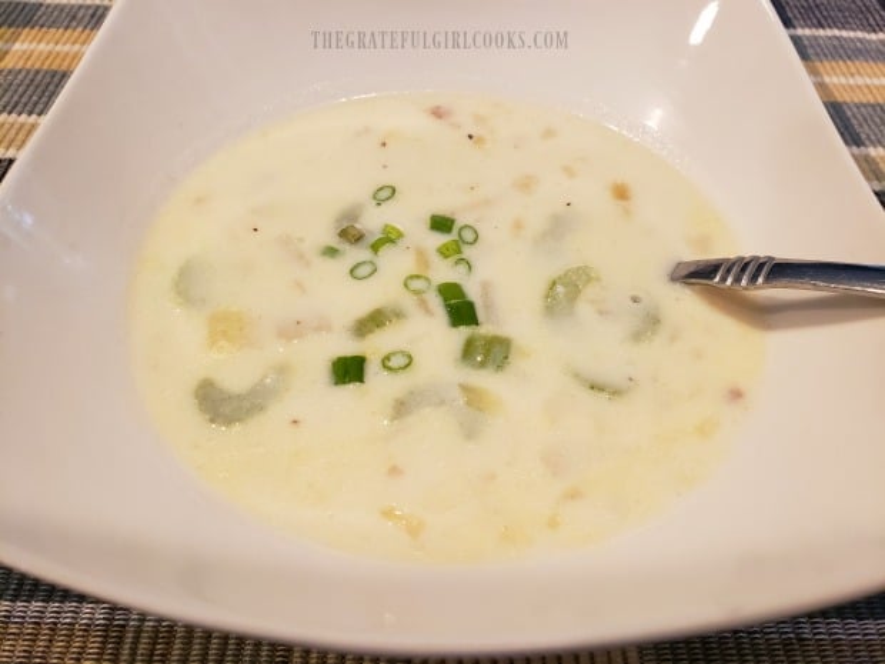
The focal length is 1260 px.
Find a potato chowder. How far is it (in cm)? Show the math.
Position in the image: (440, 329)
Edges: (132, 303), (761, 359)
Span in the image = sqrt((761 - 132)^2 + (359 - 303)^2) = 631 px
Physical span: about 14.0 cm
Depth = focal length * physical span / span in the image = 1260 * 14.0 / 631 = 28.0 cm
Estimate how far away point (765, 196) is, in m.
0.296
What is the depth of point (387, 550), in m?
0.240
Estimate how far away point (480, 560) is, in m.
0.239
